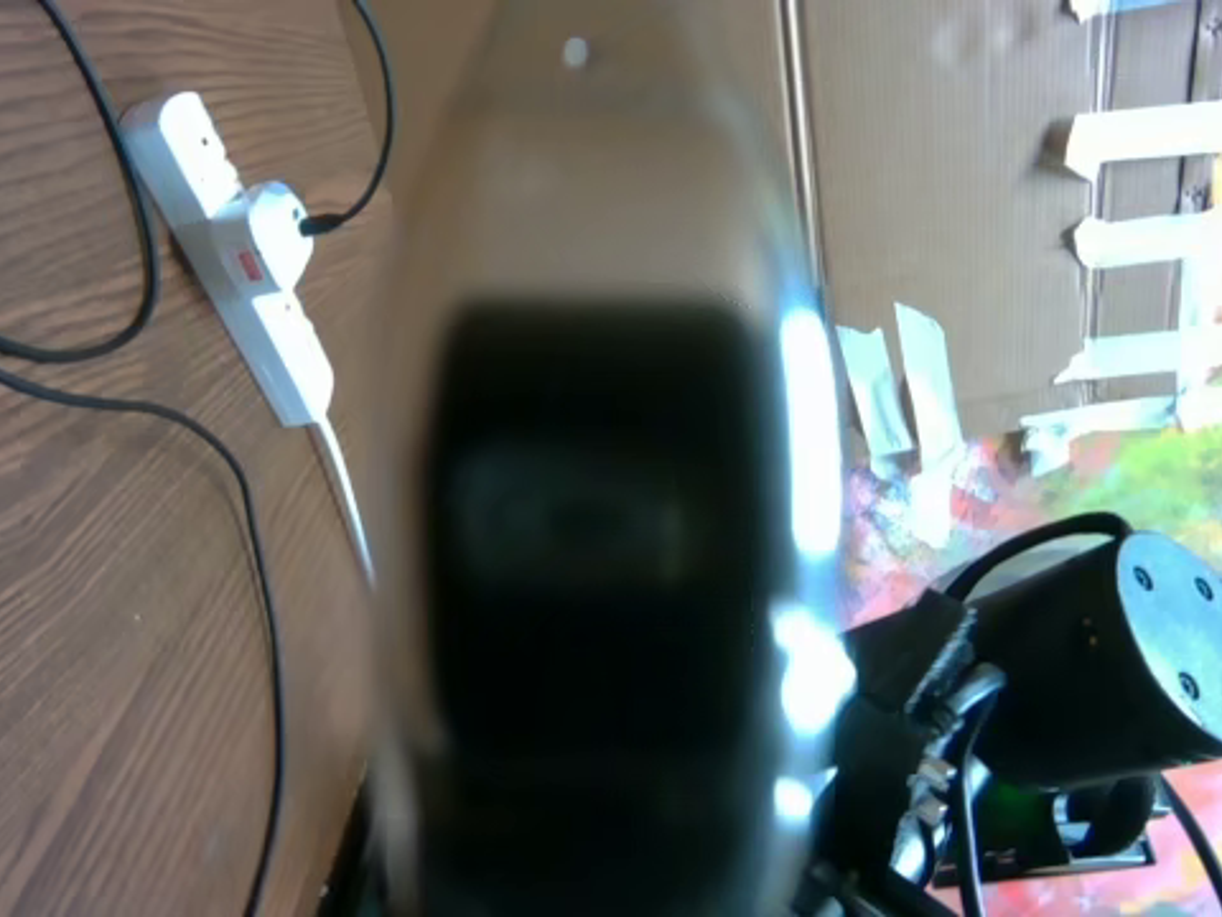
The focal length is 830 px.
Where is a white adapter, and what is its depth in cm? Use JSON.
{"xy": [230, 220], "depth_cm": 44.5}
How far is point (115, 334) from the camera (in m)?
0.390
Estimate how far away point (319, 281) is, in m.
0.643
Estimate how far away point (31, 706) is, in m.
0.305
